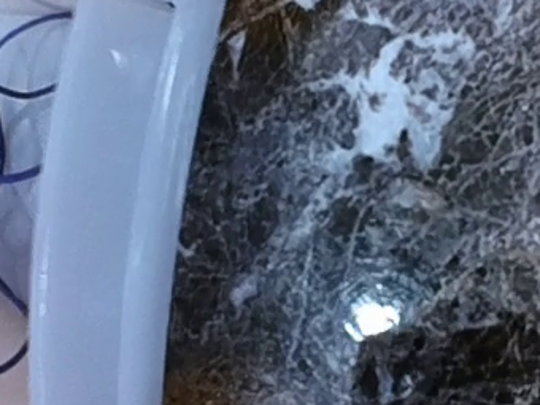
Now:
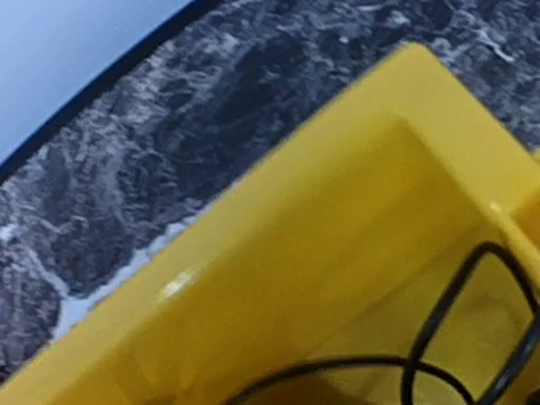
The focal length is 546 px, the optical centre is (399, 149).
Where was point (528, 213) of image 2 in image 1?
moved
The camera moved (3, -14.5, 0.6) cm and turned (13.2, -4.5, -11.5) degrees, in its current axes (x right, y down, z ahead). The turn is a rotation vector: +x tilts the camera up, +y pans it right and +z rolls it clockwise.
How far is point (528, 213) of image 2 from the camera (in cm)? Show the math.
In image 1: it moved, so can't triangulate
Depth ≈ 7.2 cm
